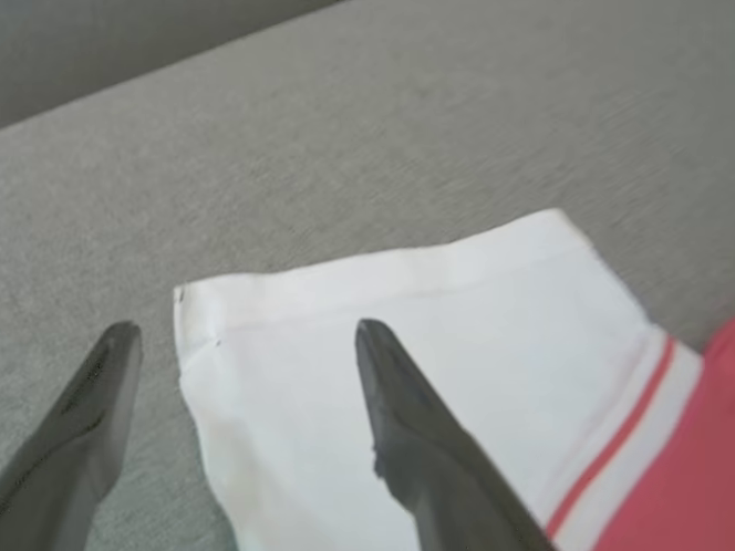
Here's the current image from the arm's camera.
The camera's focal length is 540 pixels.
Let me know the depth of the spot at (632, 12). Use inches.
11.9 in
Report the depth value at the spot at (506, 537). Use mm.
66 mm
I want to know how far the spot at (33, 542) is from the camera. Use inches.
2.1 in
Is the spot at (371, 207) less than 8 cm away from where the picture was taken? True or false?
false
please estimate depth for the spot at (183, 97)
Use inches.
8.3 in
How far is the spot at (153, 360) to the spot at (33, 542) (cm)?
10.0 cm
